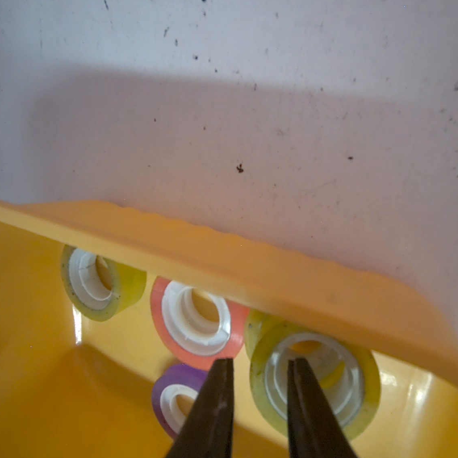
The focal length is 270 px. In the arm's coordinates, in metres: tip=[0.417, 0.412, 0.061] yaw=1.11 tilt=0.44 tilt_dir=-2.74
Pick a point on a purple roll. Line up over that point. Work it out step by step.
Purple roll: pixel (180, 381)
Where the gripper would land: (275, 364)
Offset right in the picture ≈ -0.070 m
Offset up in the picture ≈ -0.050 m
Picture right, in the arm's axes = (cos(yaw), sin(yaw)) = (cos(1.11), sin(1.11)) = (0.445, 0.896)
Picture up, in the arm's axes = (-sin(yaw), cos(yaw)) = (-0.896, 0.445)
Move = offset right * picture right + offset up * picture up = -0.070 * (0.445, 0.896) + (-0.050) * (-0.896, 0.445) = (0.014, -0.085) m
Goal = tip + move = (0.417, 0.412) + (0.014, -0.085) = (0.431, 0.327) m
Distance to move = sqrt(0.014^2 + (-0.085)^2) = 0.086 m
Already lined up (within 0.02 m)? 0.086 >= 0.02, so no
